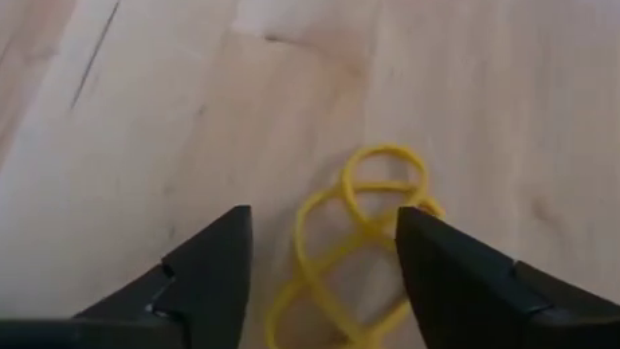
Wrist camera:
[INFO] foreground pick, pixel (558, 2) vs pixel (589, 277): pixel (589, 277)
[INFO] range pixel (558, 2) to pixel (422, 185): 8.6 cm
[INFO] estimated 3D distance, pixel (239, 163) to pixel (489, 187): 7.0 cm
[INFO] lens-to-pixel (180, 95) distance: 11.9 cm
[INFO] distance from camera to pixel (489, 187): 12.4 cm
[INFO] pixel (422, 185) z distance from camera: 12.1 cm
[INFO] pixel (164, 136) distance from pixel (180, 95): 1.3 cm
[INFO] measured depth of pixel (164, 136): 11.5 cm
